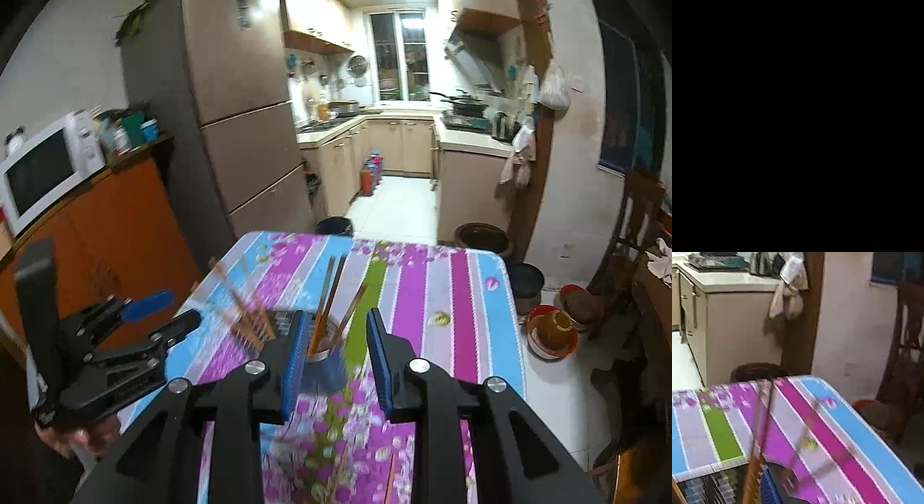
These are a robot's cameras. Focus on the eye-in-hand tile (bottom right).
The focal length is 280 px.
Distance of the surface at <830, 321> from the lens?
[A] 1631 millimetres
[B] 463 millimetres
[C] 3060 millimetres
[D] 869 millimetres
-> A
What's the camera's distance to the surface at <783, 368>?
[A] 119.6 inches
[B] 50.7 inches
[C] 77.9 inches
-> C
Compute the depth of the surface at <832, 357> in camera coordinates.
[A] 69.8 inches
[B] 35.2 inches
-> A
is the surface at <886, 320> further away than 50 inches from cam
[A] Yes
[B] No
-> A
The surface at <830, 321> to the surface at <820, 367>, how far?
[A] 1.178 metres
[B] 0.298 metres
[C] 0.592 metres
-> B
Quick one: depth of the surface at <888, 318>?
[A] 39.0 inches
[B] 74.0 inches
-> B
